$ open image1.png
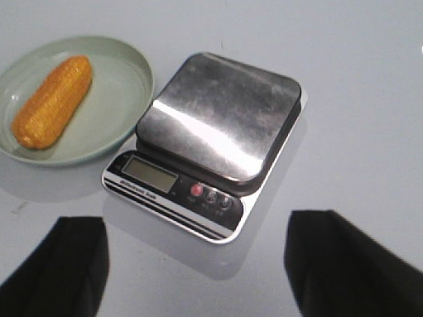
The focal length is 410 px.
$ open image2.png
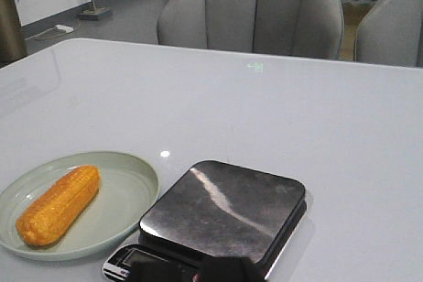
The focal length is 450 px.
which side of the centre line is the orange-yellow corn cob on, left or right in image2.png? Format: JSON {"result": "left"}
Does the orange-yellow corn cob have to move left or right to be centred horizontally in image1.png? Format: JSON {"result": "right"}
